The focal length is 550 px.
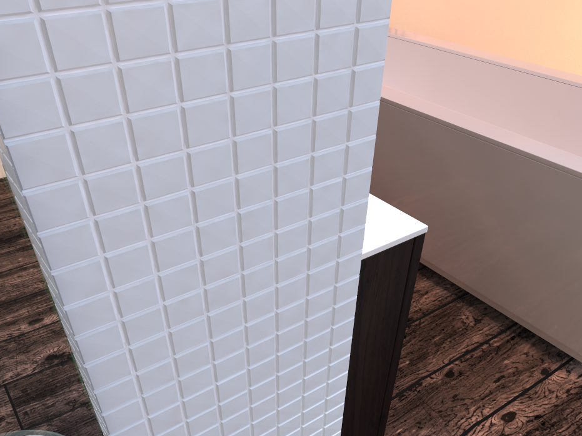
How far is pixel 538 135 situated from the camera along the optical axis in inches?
89.4

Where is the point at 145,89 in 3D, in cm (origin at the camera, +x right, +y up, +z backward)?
(-5, 4, -19)

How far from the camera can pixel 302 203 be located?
0.27m

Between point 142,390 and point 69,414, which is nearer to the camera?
point 69,414

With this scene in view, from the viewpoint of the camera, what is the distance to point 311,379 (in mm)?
364

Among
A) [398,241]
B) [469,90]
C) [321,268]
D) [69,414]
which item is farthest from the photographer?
[469,90]

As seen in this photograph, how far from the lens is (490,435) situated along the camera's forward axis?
1548 millimetres

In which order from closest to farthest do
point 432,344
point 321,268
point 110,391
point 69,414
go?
point 69,414, point 110,391, point 321,268, point 432,344

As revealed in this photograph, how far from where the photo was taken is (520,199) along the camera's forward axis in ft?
5.30

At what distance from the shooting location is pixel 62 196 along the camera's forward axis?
0.19 metres

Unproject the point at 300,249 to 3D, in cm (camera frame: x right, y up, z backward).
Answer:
(0, -2, -29)

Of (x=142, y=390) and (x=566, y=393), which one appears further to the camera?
(x=566, y=393)

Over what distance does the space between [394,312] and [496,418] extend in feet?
3.03

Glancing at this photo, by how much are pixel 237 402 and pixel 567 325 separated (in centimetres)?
161

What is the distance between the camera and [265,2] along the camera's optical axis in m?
0.21

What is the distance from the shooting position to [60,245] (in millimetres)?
204

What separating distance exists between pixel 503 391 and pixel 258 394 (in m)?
1.55

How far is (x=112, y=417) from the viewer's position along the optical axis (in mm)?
271

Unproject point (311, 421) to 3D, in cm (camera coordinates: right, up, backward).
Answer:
(1, -15, -40)

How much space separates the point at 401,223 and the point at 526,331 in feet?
4.29

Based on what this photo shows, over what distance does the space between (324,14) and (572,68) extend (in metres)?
3.97

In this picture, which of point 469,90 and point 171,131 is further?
point 469,90

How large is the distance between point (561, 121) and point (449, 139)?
707 millimetres
